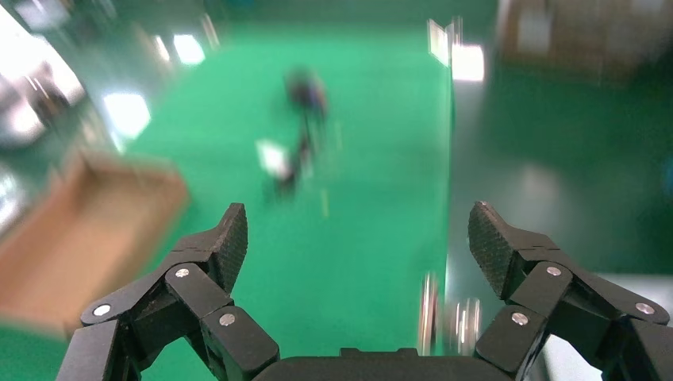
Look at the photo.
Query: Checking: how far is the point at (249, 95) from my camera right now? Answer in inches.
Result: 25.9 in
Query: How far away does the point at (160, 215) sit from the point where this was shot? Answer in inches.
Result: 19.2 in
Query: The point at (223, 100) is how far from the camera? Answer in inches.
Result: 25.8 in
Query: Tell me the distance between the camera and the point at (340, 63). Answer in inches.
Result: 27.7 in
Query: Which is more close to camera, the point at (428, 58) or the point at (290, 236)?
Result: the point at (290, 236)
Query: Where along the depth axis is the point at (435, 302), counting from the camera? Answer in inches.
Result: 16.0 in
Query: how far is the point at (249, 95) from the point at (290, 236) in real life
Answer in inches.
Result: 12.9 in
